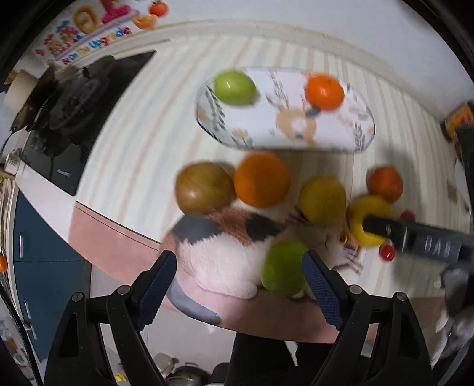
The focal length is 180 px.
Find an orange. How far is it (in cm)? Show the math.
Pixel: (262, 178)
Edges: (233, 180), (290, 180)
Size in the image = 290 - 233 = 57 px
Actual size ≈ 6.2 cm
Distance = focal length * actual size / size in the image = 180 * 6.2 / 57 = 19.6 cm
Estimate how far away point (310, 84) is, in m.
0.208
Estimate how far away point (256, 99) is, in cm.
24.8
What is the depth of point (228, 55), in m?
0.285
